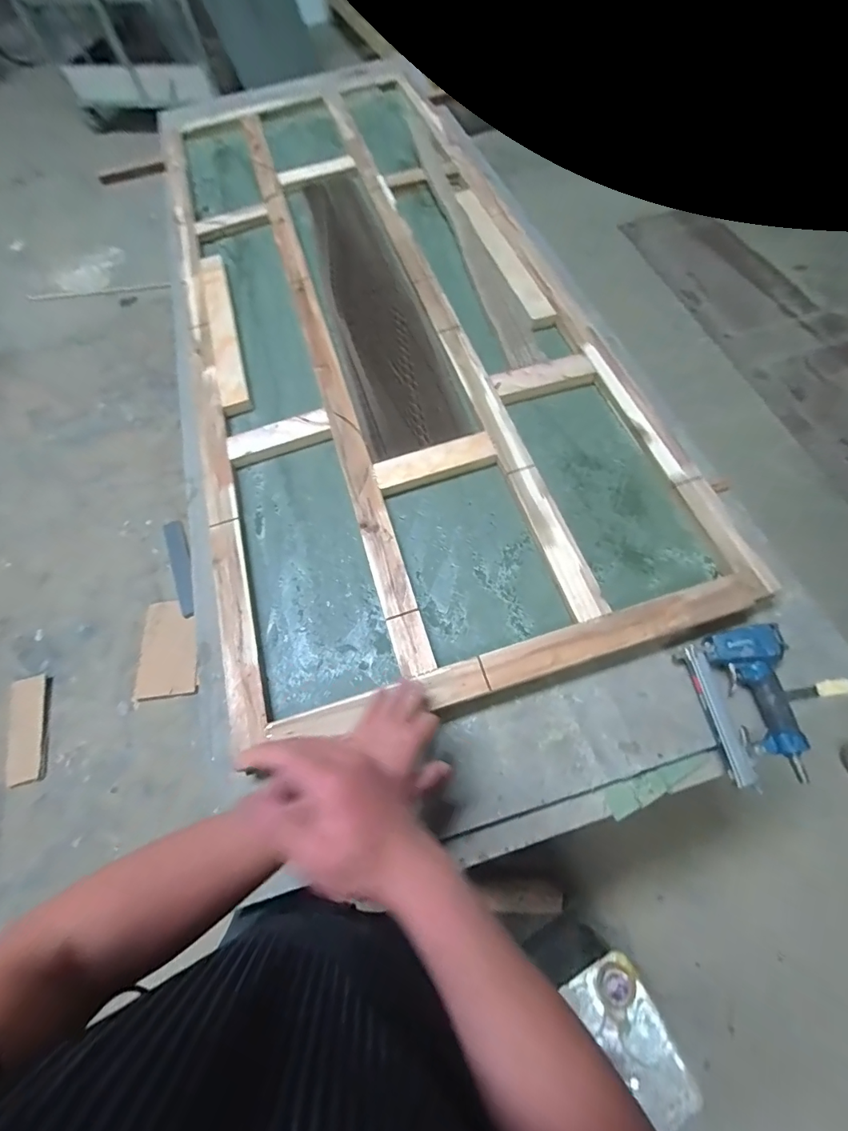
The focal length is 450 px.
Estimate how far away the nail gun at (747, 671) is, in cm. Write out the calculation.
Endpoints: (753, 624), (803, 783)
Actual size: about 22.9 cm
Apparent size = sqrt((803 - 753)^2 + (783 - 624)^2) = 167 px
Depth = focal length * actual size / apparent size = 450 * 22.9 / 167 = 61.7 cm
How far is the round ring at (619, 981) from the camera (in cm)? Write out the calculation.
Endpoints: (616, 952), (616, 1011)
Actual size: about 10.7 cm
Apparent size = 1011 - 952 = 59 px
Depth = focal length * actual size / apparent size = 450 * 10.7 / 59 = 81.6 cm
